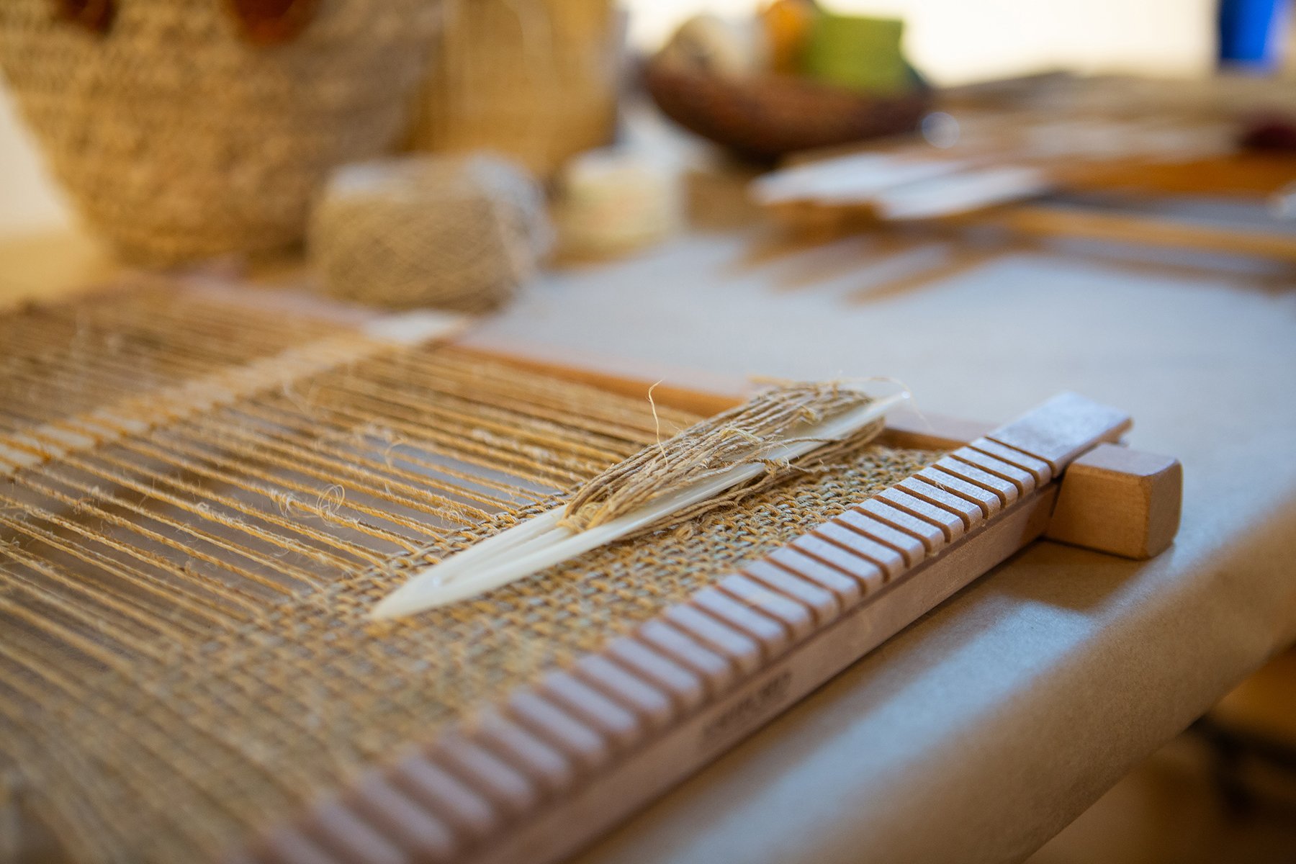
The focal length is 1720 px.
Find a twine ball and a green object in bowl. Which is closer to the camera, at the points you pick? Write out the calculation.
Twine ball: pixel (430, 232), depth: about 86.3 cm
Green object in bowl: pixel (858, 53), depth: about 118.4 cm
Depths: 86.3 < 118.4
Closer to the camera: twine ball
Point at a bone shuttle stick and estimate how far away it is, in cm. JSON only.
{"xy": [570, 544], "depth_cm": 55.8}
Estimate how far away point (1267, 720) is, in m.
1.030
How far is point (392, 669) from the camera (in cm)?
51.8
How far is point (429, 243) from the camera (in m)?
0.865
